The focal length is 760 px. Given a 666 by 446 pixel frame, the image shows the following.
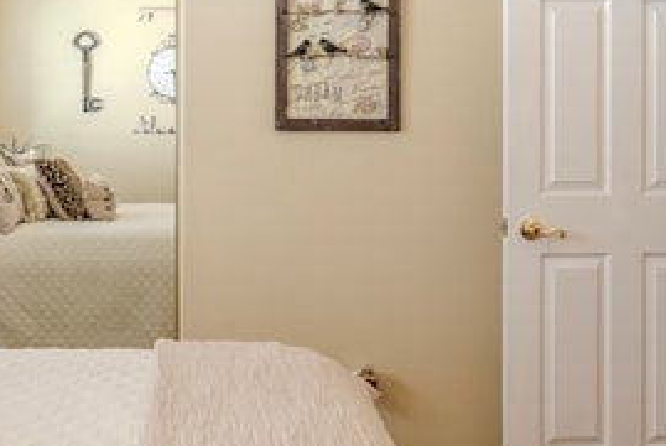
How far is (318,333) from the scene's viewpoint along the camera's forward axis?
283 cm

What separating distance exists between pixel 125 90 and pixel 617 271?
5.97ft

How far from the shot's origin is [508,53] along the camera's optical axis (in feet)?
8.61

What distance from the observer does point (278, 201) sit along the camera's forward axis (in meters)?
2.75

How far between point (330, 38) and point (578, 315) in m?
1.26

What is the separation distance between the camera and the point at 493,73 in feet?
9.27

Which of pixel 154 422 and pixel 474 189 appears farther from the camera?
pixel 474 189

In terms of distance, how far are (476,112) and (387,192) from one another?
1.41 feet

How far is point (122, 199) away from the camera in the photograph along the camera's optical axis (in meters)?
2.73

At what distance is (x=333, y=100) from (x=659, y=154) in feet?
3.64

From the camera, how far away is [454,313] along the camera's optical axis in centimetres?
290

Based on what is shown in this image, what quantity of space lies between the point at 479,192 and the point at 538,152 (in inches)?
10.7

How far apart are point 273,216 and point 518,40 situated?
3.37 feet

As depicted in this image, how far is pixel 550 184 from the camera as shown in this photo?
8.91 ft

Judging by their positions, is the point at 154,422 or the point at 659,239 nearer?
the point at 154,422

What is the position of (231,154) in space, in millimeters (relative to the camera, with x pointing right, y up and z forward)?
(-373, 249, 2708)

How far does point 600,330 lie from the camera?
2803mm

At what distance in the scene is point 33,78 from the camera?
8.68ft

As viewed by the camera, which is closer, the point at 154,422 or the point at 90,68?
the point at 154,422

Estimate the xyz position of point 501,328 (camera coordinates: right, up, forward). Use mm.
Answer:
(580, -362, 2921)

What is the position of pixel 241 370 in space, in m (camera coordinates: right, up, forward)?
(-0.22, -0.33, 1.77)
